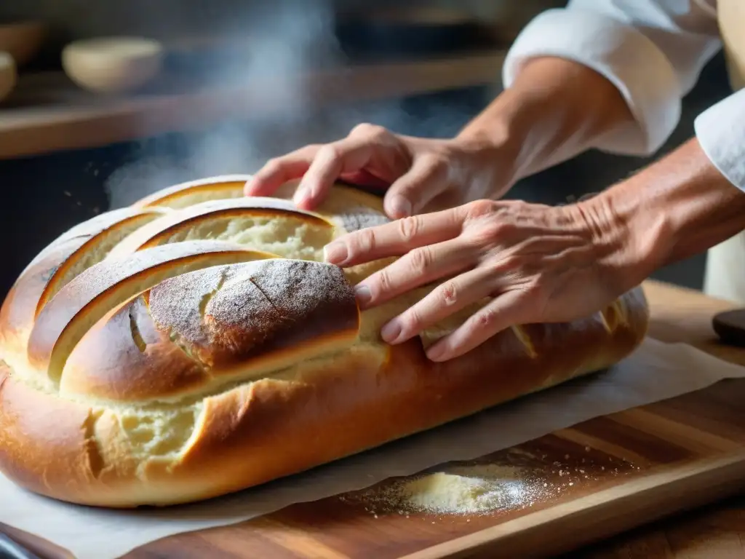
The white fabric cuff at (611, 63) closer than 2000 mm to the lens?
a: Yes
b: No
a

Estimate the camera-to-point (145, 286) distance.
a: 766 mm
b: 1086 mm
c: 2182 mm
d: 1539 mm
a

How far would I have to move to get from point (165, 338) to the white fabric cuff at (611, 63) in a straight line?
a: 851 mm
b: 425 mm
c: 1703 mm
b

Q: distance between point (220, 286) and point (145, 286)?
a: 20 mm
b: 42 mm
b

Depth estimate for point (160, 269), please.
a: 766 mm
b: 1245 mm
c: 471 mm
a

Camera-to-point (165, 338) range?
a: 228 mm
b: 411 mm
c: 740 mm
c

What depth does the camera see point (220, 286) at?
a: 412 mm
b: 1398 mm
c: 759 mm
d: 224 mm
c

